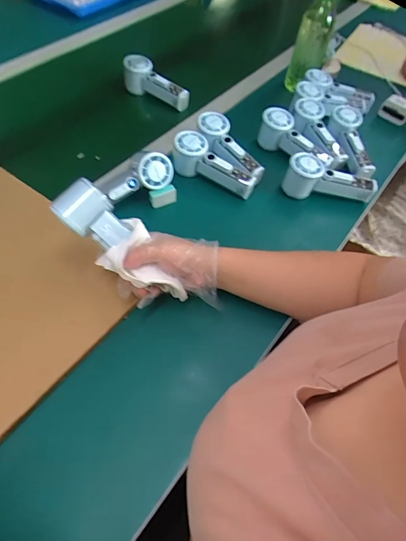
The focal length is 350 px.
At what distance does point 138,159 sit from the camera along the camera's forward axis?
57.0 centimetres

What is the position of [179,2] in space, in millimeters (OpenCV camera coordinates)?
(-72, -835, 1076)

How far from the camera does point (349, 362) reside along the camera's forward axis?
269 mm

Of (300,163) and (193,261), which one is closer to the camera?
(193,261)

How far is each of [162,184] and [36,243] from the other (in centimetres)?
20.3

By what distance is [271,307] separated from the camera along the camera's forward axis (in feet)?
1.573

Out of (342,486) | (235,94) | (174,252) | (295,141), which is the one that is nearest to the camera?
(342,486)

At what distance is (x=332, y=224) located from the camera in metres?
0.636

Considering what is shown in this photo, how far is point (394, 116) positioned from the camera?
0.733m

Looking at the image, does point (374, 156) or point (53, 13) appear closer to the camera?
point (374, 156)

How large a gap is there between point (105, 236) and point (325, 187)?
38.1 cm

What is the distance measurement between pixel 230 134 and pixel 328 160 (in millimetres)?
182

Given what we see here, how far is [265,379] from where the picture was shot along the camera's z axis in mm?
315

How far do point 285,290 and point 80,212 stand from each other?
10.81 inches

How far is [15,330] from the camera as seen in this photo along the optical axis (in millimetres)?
513

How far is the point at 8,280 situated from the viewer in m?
0.499

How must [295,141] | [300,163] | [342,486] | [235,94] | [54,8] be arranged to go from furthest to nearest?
[54,8], [235,94], [295,141], [300,163], [342,486]

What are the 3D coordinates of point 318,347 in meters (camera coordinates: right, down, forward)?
(0.099, 0.066, 0.303)

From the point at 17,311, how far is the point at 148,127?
20.12 inches

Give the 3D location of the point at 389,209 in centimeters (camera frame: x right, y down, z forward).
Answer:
(47.3, -15.5, 88.6)

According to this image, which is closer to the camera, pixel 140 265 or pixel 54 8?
pixel 140 265

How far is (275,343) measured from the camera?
0.480 meters

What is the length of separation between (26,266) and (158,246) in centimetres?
20.6
